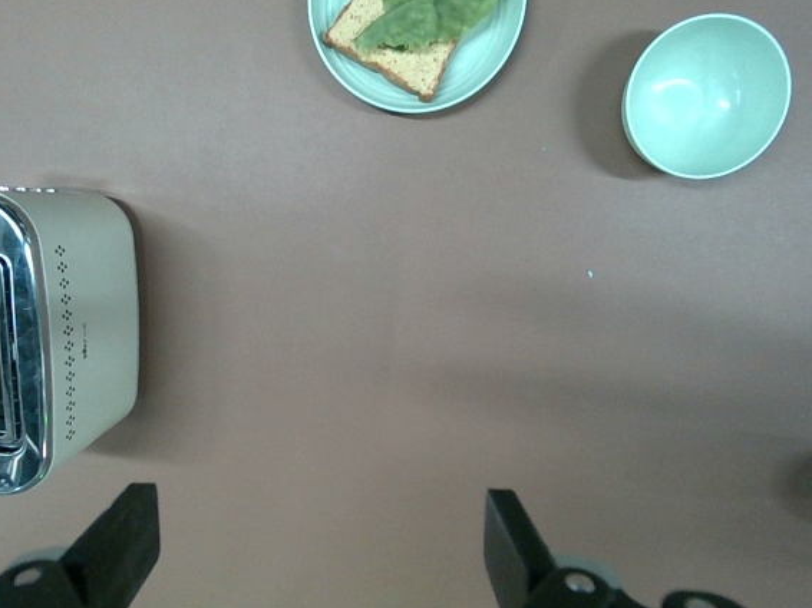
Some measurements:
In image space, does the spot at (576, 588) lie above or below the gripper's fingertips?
The spot at (576, 588) appears below the gripper's fingertips in the picture.
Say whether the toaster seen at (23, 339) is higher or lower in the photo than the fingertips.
The toaster seen at (23, 339) is higher in the photo.
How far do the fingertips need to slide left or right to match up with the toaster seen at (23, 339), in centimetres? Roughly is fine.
For the fingers to line up with the toaster seen at (23, 339), the hand should shift 25cm to the left.
